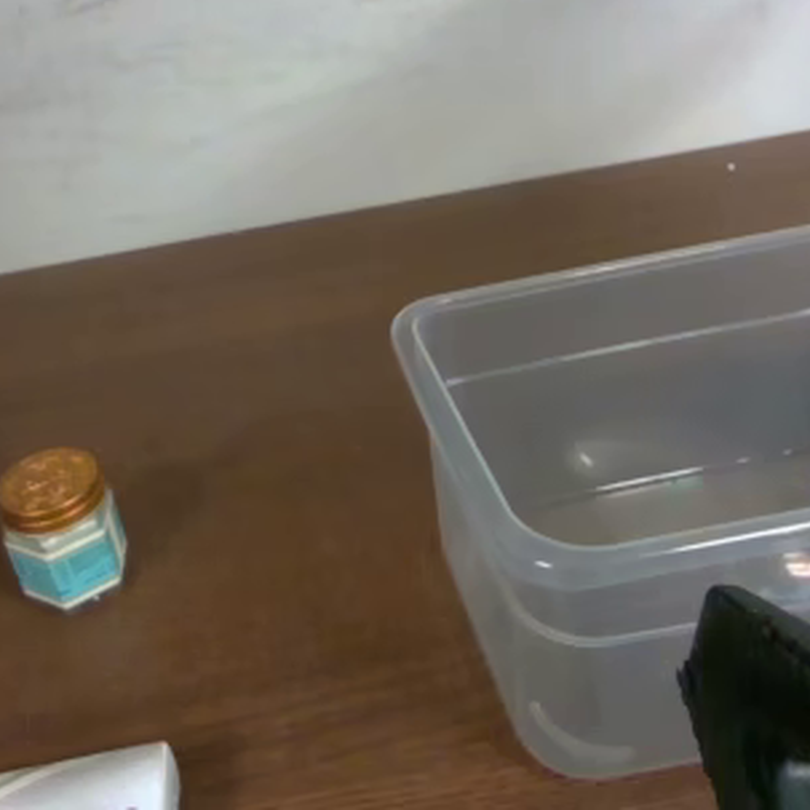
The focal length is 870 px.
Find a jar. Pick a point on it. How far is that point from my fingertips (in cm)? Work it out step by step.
Where the fingertips would meet: pixel (269, 638), depth ~ 9.5 cm
Jar: pixel (65, 538), depth ~ 31.5 cm
Forward = object depth - fingertip depth = 31.5 - 9.5 = 22.0 cm
Right of the fingertips ~ -7.6 cm
Down from the fingertips ~ 4.2 cm
Total distance = sqrt(forward**2 + right**2 + down**2) = sqrt(22.0**2 + (-7.6)**2 + 4.2**2) = 23.7 cm
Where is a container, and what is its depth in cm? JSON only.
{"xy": [693, 405], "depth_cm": 33.3}
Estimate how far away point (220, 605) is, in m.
0.33
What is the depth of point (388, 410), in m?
0.42
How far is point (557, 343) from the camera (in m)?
0.31
